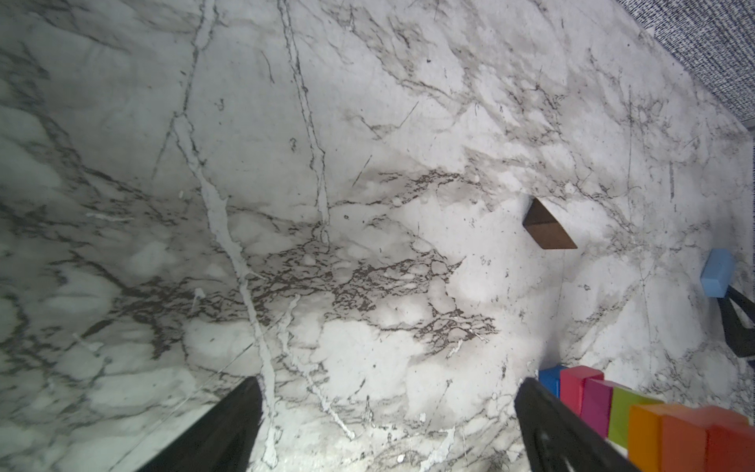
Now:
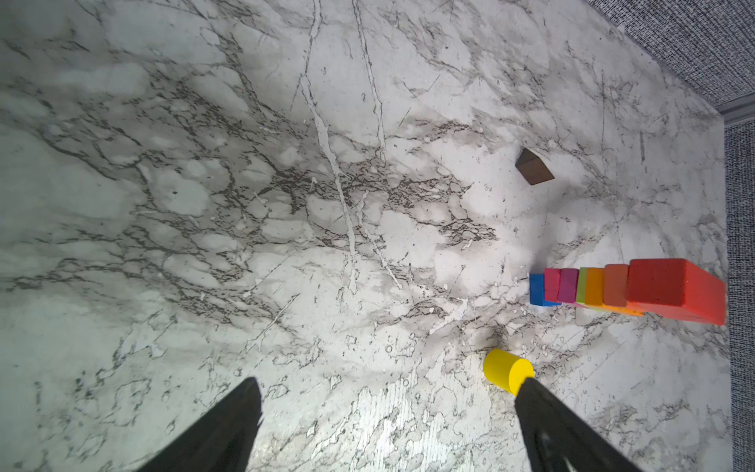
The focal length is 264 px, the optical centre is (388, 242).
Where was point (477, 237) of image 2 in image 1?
[469, 335]
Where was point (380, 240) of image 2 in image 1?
[319, 370]
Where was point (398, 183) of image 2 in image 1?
[350, 276]
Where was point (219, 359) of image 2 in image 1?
out of view
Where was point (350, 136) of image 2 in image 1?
[267, 211]
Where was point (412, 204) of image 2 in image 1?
[372, 304]
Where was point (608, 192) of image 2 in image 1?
[634, 242]
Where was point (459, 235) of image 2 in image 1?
[444, 336]
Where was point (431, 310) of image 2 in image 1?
[400, 459]
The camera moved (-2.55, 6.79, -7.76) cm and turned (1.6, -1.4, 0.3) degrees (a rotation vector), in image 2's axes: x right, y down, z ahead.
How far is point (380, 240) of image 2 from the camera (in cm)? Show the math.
Match in image 1: (319, 370)
Lens distortion: small, but non-square pixels can throw off triangulation
Estimated depth ≈ 21.4 cm
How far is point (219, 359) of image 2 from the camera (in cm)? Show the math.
Match in image 1: out of view, so can't triangulate
Estimated depth ≈ 16.6 cm
